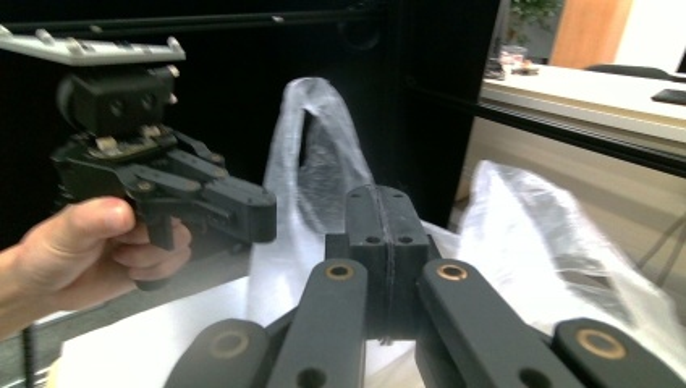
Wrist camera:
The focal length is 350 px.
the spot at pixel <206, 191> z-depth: 0.19 m.
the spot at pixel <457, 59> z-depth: 1.27 m.
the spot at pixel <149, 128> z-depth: 0.23 m.
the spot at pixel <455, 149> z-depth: 1.49 m.
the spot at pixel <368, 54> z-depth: 1.46 m.
